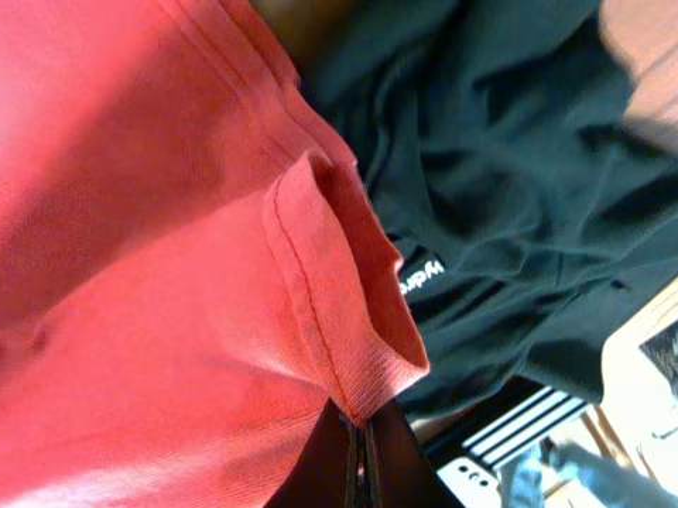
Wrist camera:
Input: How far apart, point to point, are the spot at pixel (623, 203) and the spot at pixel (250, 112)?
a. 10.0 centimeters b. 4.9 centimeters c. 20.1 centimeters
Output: c
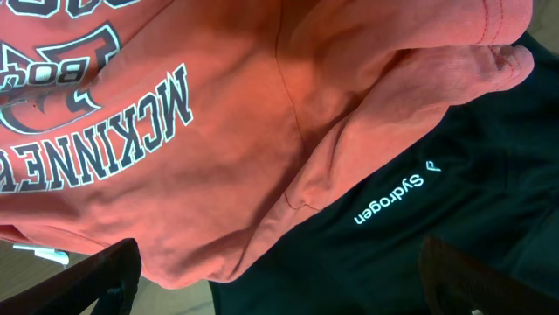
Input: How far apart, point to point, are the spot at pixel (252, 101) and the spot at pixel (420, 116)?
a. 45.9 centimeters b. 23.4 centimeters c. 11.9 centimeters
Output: c
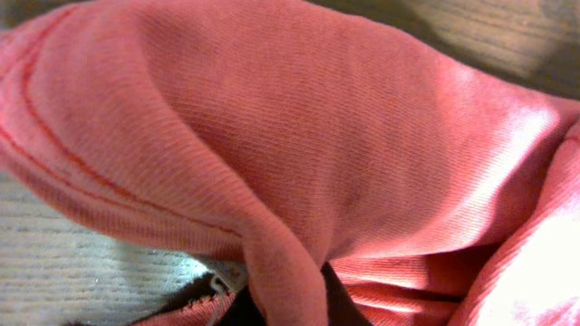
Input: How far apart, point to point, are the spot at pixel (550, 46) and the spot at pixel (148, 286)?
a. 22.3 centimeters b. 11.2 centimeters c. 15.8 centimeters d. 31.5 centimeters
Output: c
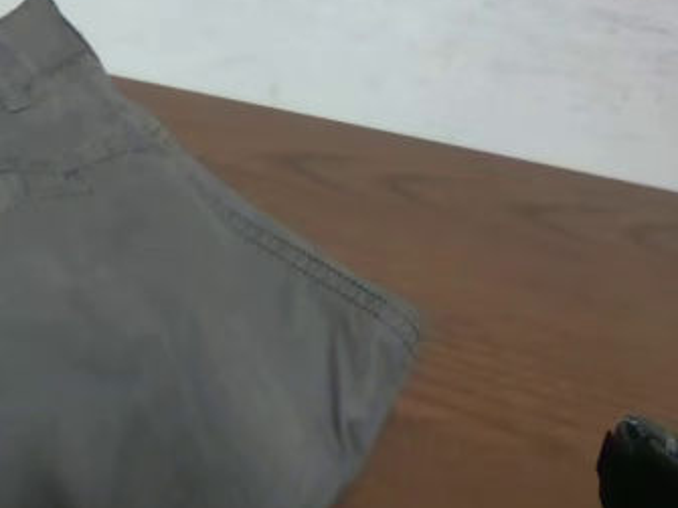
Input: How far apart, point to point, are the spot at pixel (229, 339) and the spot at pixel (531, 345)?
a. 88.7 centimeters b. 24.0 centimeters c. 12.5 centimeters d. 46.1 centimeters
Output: b
